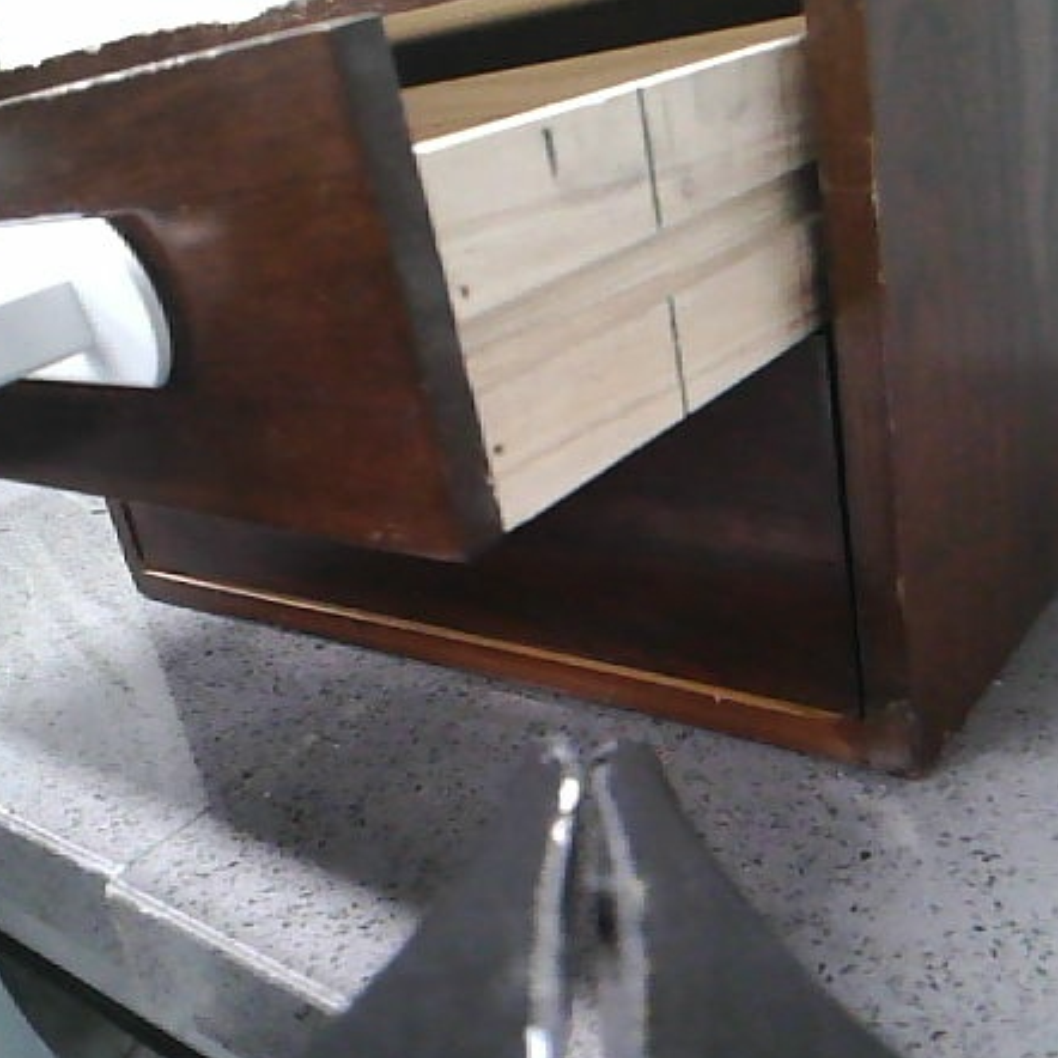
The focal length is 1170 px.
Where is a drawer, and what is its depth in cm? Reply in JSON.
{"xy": [444, 295], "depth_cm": 17.1}
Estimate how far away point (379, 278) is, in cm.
16.7
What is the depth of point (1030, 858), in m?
0.263
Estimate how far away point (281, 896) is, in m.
0.298
